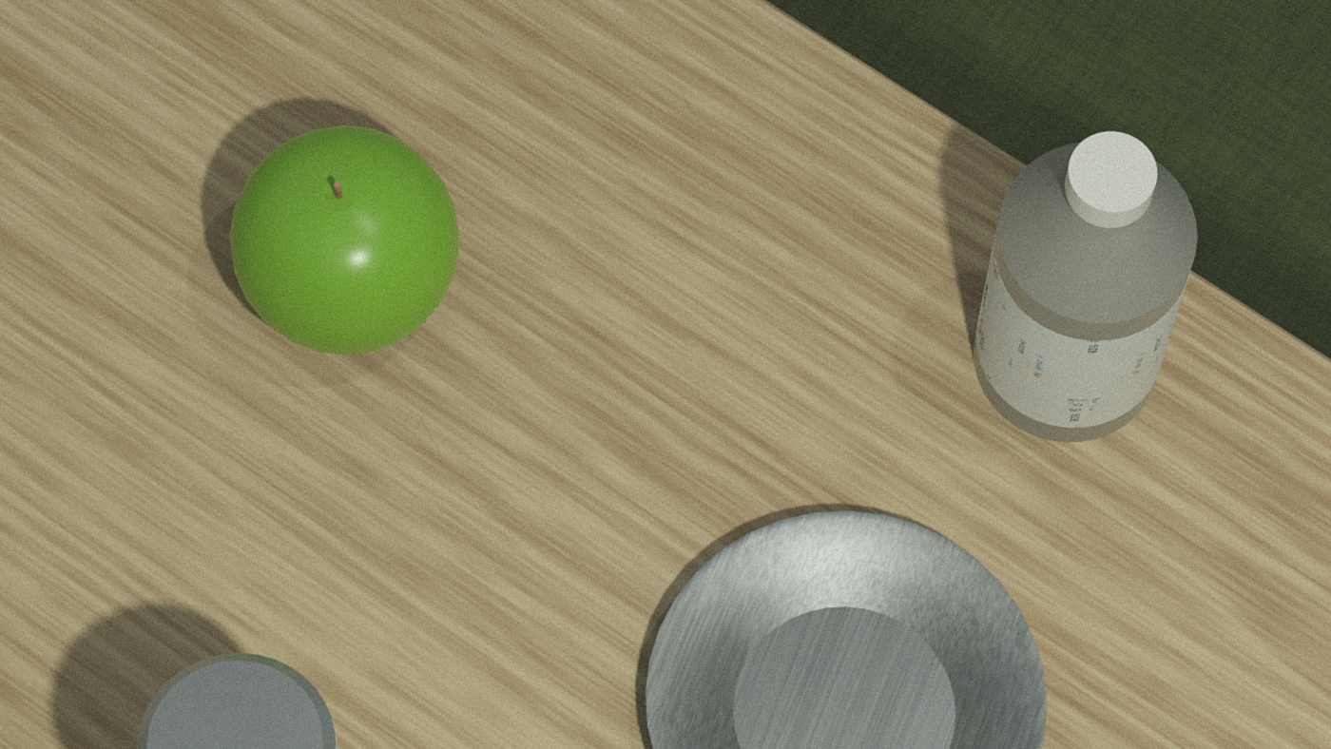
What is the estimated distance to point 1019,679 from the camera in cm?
155.6

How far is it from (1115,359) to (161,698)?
35.8cm

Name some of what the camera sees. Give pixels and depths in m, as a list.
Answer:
- bottle (1083, 288): 1.497 m

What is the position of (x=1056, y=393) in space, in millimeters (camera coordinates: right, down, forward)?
(141, 7, 1567)

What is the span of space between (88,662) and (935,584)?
307 millimetres

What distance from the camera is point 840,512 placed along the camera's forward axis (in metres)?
1.577

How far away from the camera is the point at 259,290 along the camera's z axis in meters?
1.571

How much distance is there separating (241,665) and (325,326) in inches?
6.67

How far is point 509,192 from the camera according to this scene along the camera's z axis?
1644 millimetres

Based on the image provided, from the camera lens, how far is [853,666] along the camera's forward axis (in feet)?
5.150

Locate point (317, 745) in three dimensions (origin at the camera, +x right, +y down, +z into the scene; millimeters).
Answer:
(-115, 122, 1433)

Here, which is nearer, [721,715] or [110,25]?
[721,715]

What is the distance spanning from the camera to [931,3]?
2.720 metres

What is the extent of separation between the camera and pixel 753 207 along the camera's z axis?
164.3cm

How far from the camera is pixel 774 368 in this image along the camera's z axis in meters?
1.618

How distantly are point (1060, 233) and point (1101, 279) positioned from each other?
0.071ft

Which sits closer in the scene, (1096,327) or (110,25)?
(1096,327)

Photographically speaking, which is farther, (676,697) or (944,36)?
(944,36)
